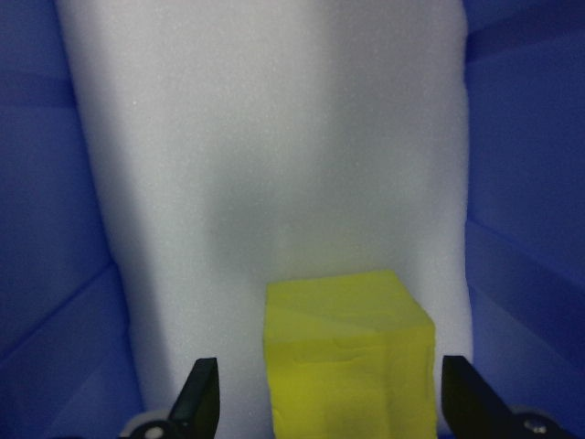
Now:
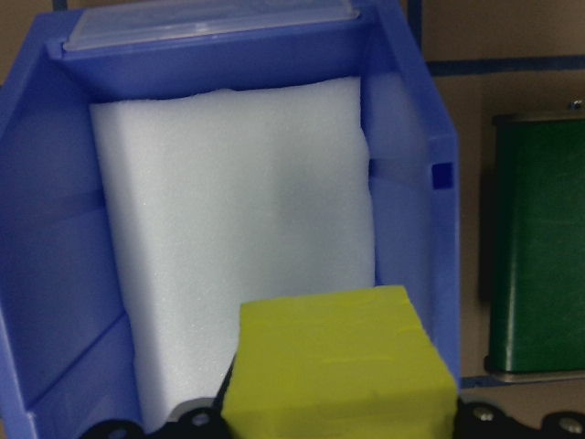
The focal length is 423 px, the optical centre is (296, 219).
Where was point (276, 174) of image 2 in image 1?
[329, 56]
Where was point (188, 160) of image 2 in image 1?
[198, 34]
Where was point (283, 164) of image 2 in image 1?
[341, 40]
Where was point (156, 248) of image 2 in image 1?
[155, 170]
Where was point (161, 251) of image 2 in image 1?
[161, 175]
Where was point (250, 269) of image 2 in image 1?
[290, 200]
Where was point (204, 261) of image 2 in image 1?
[223, 188]
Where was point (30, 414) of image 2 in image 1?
out of view
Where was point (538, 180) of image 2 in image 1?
out of view
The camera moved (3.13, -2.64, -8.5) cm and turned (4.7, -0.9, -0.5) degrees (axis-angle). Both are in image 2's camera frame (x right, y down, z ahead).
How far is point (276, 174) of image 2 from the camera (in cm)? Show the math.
Same point in image 1: (329, 56)
Lens distortion: small
With the camera's turn undone = (329, 56) rotated by (-4.7, 0.9, 0.5) degrees = (336, 95)
Disparity in y = 95 - 174 = -79 px
Pixels from centre = 95 - 219 = -124 px
Depth = (focal length * move down - pixels from centre * move ahead) / disparity = (423 * (-2.64) - (-124) * (-8.5)) / (-79) = (-1116.72 - 1054) / (-79) = -2170.72 / (-79) = 27.5 cm
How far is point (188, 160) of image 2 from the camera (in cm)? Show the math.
Same point in image 1: (198, 34)
Lens distortion: small
With the camera's turn undone = (198, 34) rotated by (-4.7, 0.9, 0.5) degrees = (209, 74)
Disparity in y = 74 - 160 = -86 px
Pixels from centre = 74 - 219 = -145 px
Depth = (focal length * move down - pixels from centre * move ahead) / disparity = (423 * (-2.64) - (-145) * (-8.5)) / (-86) = (-1116.72 - 1232.5) / (-86) = -2349.22 / (-86) = 27.3 cm
